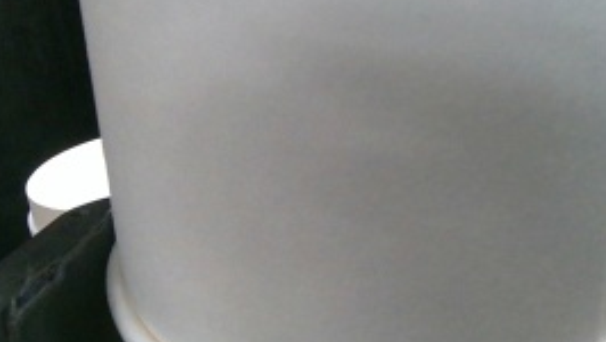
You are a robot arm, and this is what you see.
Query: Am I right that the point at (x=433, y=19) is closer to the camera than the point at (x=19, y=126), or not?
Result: Yes.
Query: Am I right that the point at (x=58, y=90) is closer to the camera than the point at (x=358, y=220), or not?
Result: No.
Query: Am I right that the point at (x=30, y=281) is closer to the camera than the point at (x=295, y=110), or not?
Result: No.
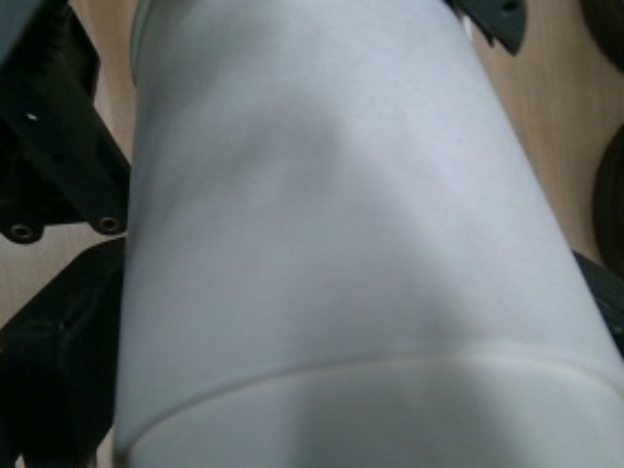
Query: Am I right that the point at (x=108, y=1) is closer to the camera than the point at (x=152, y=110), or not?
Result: No.
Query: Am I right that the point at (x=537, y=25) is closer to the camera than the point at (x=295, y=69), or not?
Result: No.
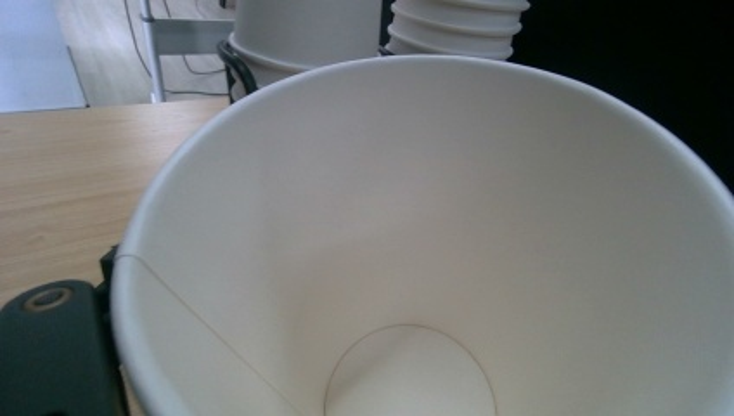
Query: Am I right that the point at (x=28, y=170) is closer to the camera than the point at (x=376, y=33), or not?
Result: No.
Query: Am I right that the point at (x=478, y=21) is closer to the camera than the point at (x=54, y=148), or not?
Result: Yes.
